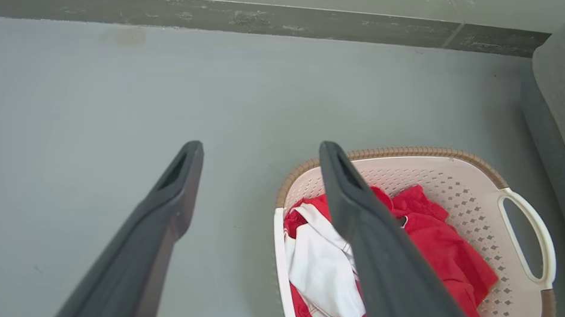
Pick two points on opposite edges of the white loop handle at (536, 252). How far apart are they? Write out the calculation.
Real size: about 10.7 cm
Edges: (511, 190), (551, 288)
Size in pixels = sqrt((551 - 511)^2 + (288 - 190)^2) = 106 px
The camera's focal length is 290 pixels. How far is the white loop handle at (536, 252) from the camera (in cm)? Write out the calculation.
Depth = focal length * real size / size in pixels = 290 * 10.7 / 106 = 29.3 cm
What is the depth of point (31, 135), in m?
0.49
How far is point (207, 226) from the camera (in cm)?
44.2
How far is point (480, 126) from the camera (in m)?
0.55
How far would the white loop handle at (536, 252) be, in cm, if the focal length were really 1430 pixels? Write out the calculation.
Depth = focal length * real size / size in pixels = 1430 * 10.7 / 106 = 144.3 cm
